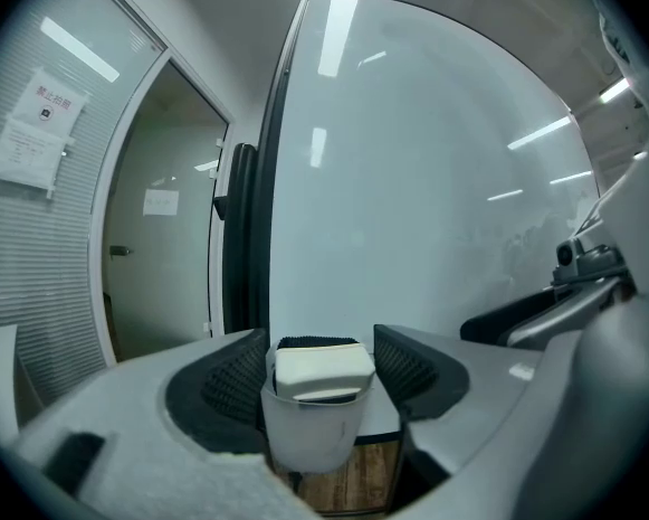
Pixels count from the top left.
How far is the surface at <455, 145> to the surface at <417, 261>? It comes to 14.3 cm.
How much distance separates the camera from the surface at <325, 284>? The depth is 14.4 cm.
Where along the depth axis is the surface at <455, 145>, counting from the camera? The surface at <455, 145> sits about 14.0 cm away.
